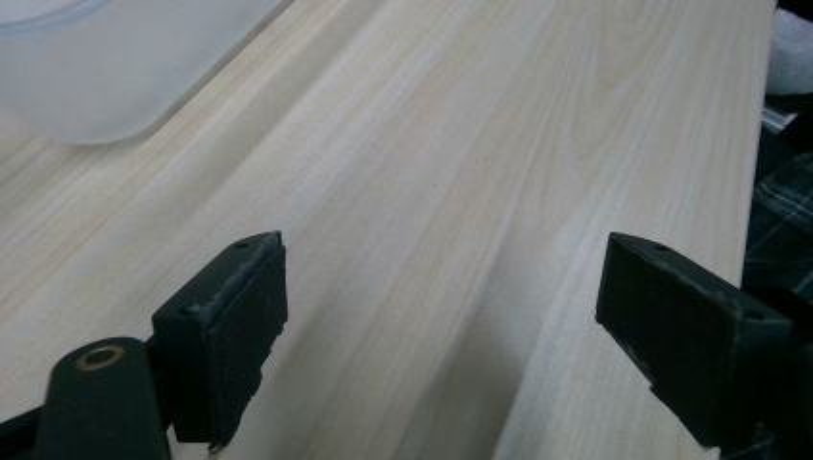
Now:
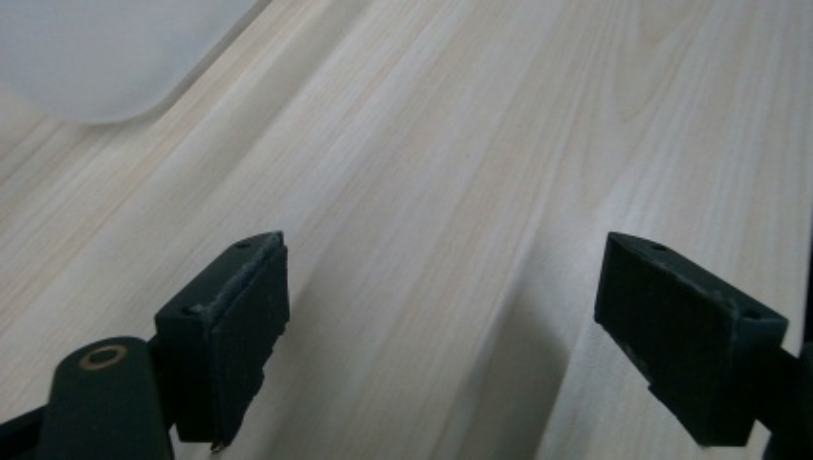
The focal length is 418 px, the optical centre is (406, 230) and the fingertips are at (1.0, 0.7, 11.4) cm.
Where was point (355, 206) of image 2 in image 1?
[329, 229]
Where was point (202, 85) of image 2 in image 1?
[189, 110]
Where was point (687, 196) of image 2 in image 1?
[634, 229]
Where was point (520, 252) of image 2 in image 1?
[480, 276]
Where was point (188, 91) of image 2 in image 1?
[176, 115]
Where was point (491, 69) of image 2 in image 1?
[461, 105]
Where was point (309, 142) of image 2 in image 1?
[288, 168]
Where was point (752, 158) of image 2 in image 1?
[693, 196]
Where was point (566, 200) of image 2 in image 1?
[524, 229]
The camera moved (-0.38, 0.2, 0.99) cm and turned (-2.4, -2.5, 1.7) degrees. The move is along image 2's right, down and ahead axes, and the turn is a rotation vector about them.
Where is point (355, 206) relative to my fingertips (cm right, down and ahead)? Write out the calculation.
In image 1: (329, 229)
Lens distortion: small
With the camera's turn undone = (329, 229) rotated by (2.4, 2.5, -1.7) degrees = (347, 214)
Shift in x = 347 - 355 = -8 px, too small to triangulate
Depth: about 12.4 cm
Right of the camera = (x - centre x) * depth / focal length = (355 - 406) * 12.4 / 418 = -1.5 cm
Down from the camera = (y - centre y) * depth / focal length = (206 - 230) * 12.4 / 418 = -0.7 cm
Offset = (right, down, depth) - fingertips = (-1.5, -0.7, 12.4) - (1.0, 0.7, 11.4) = (-2.5, -1.4, 1.0) cm
Between the fingers? maybe
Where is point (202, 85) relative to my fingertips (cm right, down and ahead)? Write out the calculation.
In image 1: (189, 110)
Lens distortion: small
With the camera's turn undone = (189, 110) rotated by (2.4, 2.5, -1.7) degrees = (205, 100)
Shift in y = 100 - 85 = 15 px
Pixels from centre = 100 - 230 = -130 px
Depth = (focal length * move down - pixels from centre * move ahead) / shift = (418 * 0.2 - (-130) * 0.99) / 15 = (83.6 - (-128.7)) / 15 = 212.3 / 15 = 14.2 cm
Right of the camera = (x - centre x) * depth / focal length = (202 - 406) * 14.2 / 418 = -6.9 cm
Down from the camera = (y - centre y) * depth / focal length = (85 - 230) * 14.2 / 418 = -4.9 cm
Offset = (right, down, depth) - fingertips = (-6.9, -4.9, 14.2) - (1.0, 0.7, 11.4) = (-7.9, -5.6, 2.8) cm
Between the fingers? no
